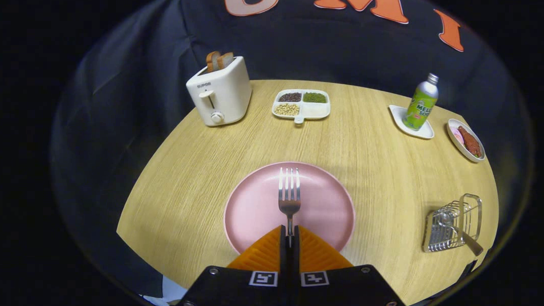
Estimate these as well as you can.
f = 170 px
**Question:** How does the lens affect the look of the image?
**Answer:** Wide fisheye distortion, dark corners

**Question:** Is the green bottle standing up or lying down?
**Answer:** Standing upright

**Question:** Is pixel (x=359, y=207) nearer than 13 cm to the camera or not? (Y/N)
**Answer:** N

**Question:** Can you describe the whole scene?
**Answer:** A gripper reaches over a light wooden table where a fork lies on a pink plate. Around it are a white toaster with bread in it, a divided white dish of food, a green bottle on a small white plate, a dish of food and a metal wire rack. Dark fabric with large orange letters hangs behind the table.

